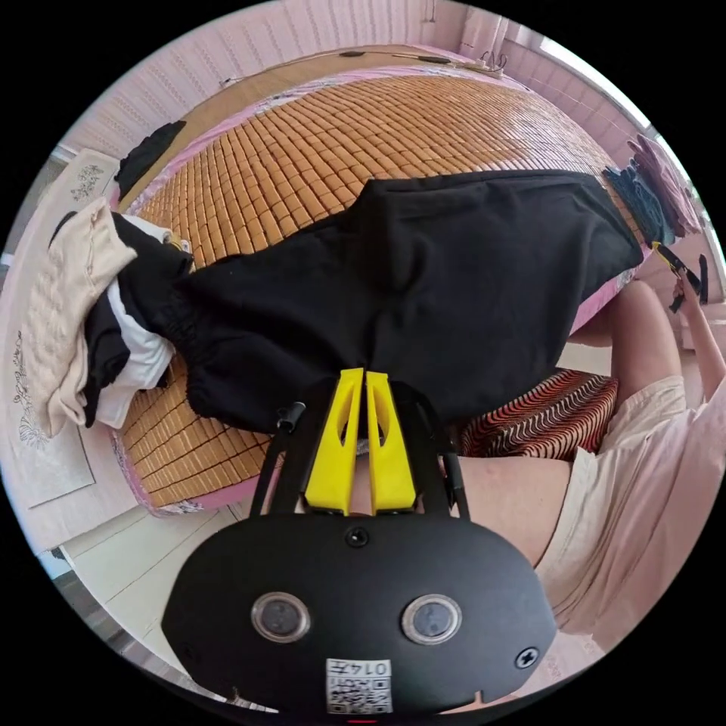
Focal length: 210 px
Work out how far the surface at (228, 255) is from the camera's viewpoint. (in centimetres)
It's roughly 27.3 cm from the lens.

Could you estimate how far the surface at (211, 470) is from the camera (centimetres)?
The camera is 28.3 cm from the surface at (211, 470).

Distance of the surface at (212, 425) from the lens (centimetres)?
28.0 cm.

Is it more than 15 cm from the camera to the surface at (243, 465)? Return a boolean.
True

